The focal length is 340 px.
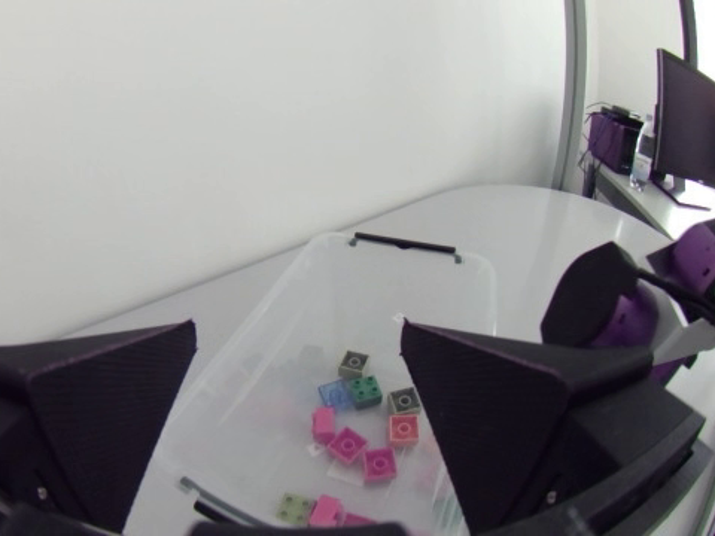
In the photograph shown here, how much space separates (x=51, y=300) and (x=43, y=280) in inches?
1.59

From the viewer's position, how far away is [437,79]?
69.5cm

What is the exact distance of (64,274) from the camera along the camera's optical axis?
39.9cm

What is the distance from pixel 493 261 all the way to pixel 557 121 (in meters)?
1.112

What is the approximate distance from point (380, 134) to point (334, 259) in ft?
1.347

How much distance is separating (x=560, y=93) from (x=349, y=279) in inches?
56.99

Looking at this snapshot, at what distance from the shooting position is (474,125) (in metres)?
0.859

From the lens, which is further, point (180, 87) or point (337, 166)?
point (337, 166)

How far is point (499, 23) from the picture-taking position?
0.741 metres

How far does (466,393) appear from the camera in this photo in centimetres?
7.6

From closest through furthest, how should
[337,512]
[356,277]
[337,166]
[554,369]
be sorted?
[554,369], [337,512], [356,277], [337,166]

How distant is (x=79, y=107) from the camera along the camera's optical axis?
12.18 inches

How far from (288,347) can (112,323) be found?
37.5 centimetres

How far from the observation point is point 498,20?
731mm

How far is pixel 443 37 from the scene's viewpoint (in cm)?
64.5

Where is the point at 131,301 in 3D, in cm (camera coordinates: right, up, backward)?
(-39.6, -6.8, -50.3)

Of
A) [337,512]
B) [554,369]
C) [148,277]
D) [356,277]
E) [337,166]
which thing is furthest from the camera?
[337,166]

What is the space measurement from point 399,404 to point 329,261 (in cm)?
18.0

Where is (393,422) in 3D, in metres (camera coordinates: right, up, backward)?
(0.045, -0.169, -0.345)

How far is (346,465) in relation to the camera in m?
0.320

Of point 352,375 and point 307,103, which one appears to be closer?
point 352,375

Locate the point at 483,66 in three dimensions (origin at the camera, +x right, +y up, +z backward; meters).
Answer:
(0.376, 0.541, -0.774)

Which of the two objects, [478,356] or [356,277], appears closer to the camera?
[478,356]
